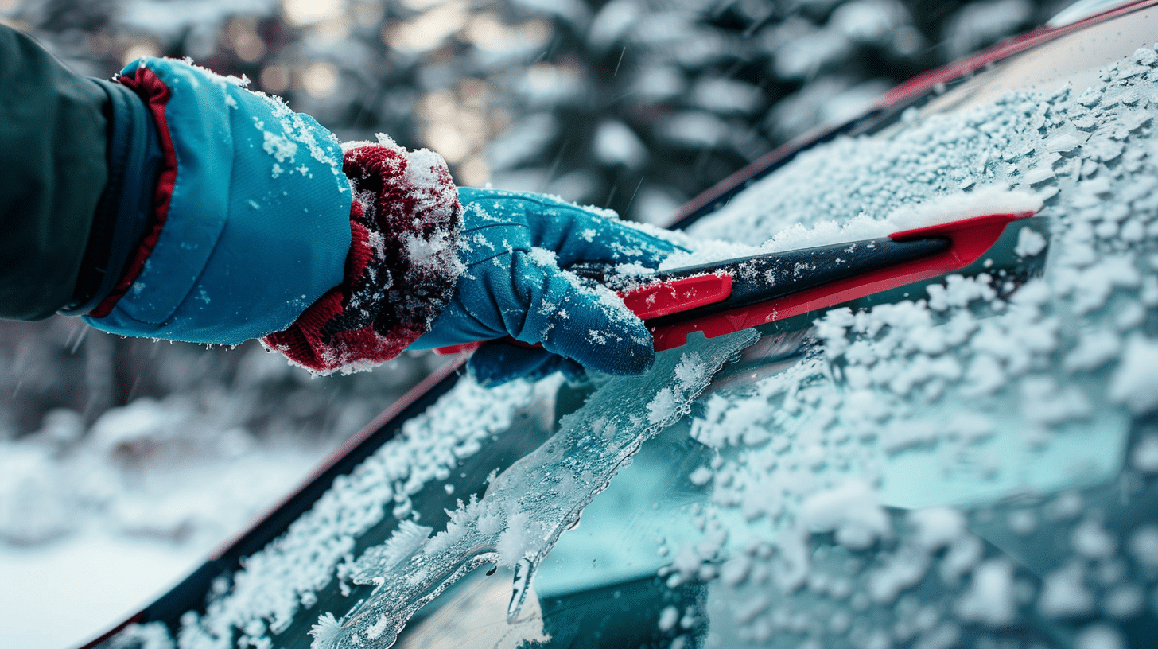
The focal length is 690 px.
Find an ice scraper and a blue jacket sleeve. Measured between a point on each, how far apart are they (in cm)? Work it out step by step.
Ice scraper: pixel (789, 281), depth ~ 36.0 cm
Blue jacket sleeve: pixel (219, 209), depth ~ 31.8 cm
Gap in the image plane ~ 27.9 cm
Depth gap = 36.0 - 31.8 = 4.2 cm
Total distance = sqrt(gap in the image plane**2 + depth gap**2) = sqrt(27.9**2 + 4.2**2) = 28.2 cm
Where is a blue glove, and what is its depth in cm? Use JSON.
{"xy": [543, 289], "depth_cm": 39.3}
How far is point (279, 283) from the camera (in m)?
0.345
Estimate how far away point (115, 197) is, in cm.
30.7
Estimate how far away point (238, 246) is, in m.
0.329
